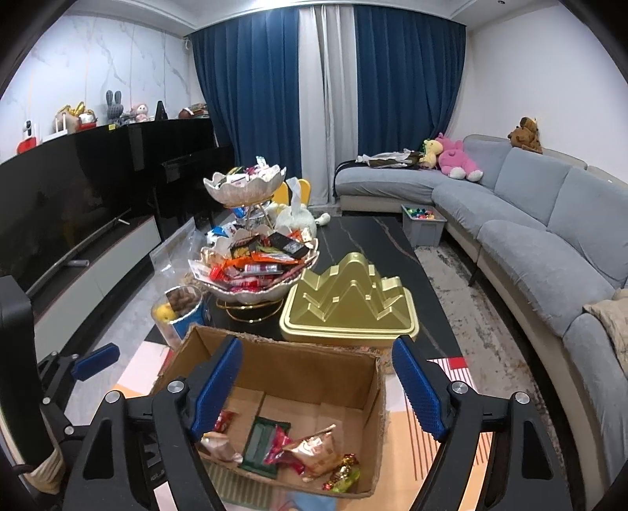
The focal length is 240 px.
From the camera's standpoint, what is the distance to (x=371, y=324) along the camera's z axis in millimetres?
327

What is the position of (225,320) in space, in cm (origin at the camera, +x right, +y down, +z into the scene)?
(-20.2, 11.0, 50.1)

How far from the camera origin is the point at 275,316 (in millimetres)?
514

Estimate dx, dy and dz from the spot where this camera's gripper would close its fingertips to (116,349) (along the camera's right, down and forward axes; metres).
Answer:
(-0.182, 0.034, 0.024)

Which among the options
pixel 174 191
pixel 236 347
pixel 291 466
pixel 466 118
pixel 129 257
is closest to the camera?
pixel 236 347

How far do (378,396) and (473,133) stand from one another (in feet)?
9.606

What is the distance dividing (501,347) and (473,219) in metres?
0.665

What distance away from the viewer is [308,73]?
1.799 meters

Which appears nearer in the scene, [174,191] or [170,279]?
[170,279]

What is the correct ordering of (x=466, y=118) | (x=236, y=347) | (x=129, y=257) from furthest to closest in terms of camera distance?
(x=466, y=118)
(x=129, y=257)
(x=236, y=347)

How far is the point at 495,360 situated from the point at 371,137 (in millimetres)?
2278

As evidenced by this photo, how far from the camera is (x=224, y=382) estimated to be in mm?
91

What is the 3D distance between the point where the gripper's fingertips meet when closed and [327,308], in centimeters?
20.9

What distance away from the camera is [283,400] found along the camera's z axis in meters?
0.333

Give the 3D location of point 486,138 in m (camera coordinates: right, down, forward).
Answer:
(1.693, -1.322, 1.714)

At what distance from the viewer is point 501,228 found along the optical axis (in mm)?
852

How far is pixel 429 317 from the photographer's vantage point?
482mm

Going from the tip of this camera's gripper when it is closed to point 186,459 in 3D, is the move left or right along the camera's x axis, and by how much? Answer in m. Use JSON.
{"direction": "left", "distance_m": 0.037}

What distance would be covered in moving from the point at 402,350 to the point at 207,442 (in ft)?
0.973

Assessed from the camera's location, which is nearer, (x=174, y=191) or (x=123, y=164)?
(x=123, y=164)

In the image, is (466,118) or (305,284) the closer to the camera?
(305,284)

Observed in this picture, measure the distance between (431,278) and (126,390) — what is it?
55.25 inches

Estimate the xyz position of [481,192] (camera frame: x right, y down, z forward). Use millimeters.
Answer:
(1167, -554, 1372)

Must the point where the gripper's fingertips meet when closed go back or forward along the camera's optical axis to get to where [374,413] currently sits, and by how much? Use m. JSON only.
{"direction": "forward", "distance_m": 0.090}

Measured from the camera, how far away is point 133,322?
1051 mm

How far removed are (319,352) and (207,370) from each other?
0.587ft

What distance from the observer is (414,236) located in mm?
1543
